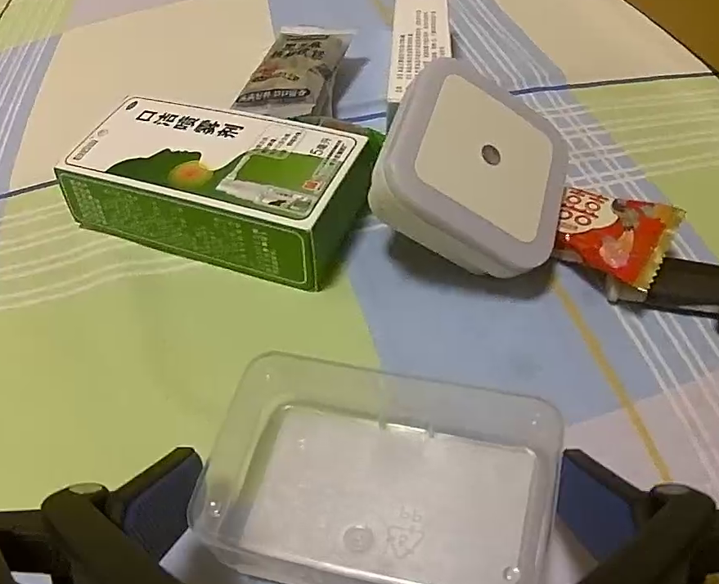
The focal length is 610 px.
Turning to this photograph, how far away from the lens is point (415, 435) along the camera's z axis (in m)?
0.163

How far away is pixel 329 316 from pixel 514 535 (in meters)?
0.099

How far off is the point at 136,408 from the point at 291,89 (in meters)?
0.151

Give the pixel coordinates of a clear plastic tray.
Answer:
[389, 494]

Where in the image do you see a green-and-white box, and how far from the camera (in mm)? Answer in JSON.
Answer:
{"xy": [213, 191], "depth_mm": 209}

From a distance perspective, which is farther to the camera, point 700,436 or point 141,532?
point 700,436

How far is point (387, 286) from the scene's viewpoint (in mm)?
218

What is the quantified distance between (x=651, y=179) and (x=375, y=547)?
205 mm

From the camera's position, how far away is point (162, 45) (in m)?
0.340

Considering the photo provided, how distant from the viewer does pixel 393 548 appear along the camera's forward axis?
0.145 m

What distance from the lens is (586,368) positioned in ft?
0.632

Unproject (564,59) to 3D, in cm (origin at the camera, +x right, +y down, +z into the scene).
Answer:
(11.6, -13.4, 31.9)

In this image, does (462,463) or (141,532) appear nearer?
(141,532)

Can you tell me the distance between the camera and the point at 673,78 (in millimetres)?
312

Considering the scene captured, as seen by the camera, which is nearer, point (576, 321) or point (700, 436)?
point (700, 436)

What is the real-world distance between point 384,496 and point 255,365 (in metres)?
0.054

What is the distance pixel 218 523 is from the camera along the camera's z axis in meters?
0.150

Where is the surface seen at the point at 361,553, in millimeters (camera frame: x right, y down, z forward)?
(0, 66, 145)

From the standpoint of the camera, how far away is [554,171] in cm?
21.2

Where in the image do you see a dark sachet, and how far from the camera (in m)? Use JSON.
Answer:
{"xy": [295, 69], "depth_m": 0.269}
